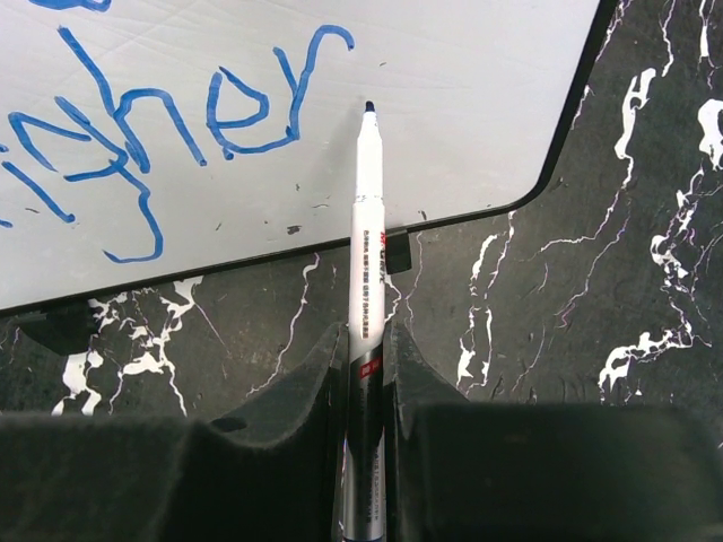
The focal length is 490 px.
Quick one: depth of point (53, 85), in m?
I'd say 0.137 m.
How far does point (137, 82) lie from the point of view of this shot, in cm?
Depth: 14.0 cm.
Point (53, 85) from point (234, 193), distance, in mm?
Straight line: 65 mm.
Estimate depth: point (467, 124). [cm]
Close to 17.3 cm.
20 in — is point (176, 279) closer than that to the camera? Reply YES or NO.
YES.
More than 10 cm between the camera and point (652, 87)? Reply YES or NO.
YES.
